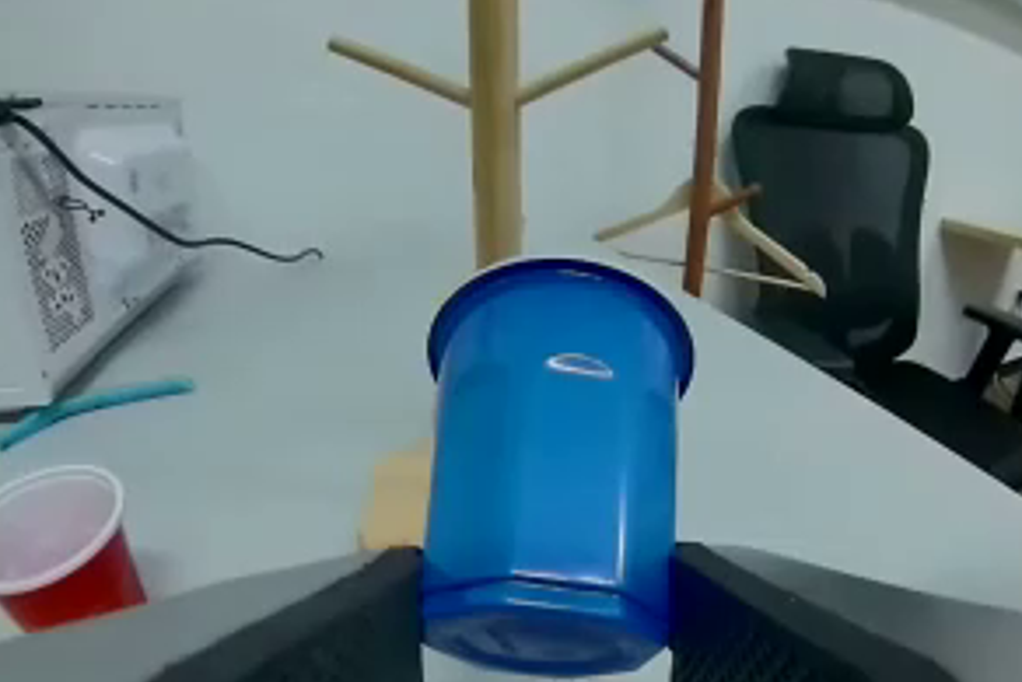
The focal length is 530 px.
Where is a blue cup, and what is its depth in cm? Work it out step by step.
Location: (551, 452)
Endpoints: (437, 466), (674, 470)
Apparent span = sqrt((674 - 437)^2 + (470 - 466)^2) = 237 px
Physical span: about 4.6 cm
Distance = focal length * physical span / apparent span = 530 * 4.6 / 237 = 10.3 cm
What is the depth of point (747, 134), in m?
1.064
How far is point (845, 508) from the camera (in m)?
0.272
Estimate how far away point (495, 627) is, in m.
0.083
